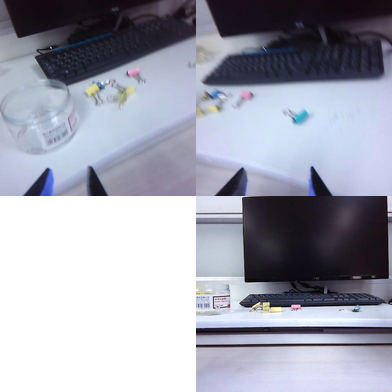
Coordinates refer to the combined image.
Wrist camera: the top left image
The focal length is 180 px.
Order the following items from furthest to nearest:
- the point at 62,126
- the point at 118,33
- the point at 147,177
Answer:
the point at 118,33, the point at 147,177, the point at 62,126

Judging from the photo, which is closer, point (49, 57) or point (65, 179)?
point (65, 179)

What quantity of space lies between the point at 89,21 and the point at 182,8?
391mm

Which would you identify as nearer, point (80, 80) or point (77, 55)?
point (80, 80)

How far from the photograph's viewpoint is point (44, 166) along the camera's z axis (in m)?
0.24

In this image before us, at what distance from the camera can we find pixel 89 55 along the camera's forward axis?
17.39 inches

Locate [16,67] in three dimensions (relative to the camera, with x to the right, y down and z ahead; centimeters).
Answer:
(-22.1, -8.4, 49.8)

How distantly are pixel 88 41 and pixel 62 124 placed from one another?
1.013 ft

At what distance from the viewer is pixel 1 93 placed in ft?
1.31

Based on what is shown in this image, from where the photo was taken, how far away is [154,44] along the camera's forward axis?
470 mm

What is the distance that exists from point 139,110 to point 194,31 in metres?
0.34

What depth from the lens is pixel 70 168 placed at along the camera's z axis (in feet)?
0.78

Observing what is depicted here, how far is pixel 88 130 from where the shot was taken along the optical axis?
0.29 metres

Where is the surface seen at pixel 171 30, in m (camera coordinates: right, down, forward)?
(0.198, -0.184, 0.516)

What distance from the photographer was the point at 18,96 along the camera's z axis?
0.29 metres

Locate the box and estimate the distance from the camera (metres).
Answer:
[40, 116], 0.228 metres

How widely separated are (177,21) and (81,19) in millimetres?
280

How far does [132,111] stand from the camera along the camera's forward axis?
0.31 meters
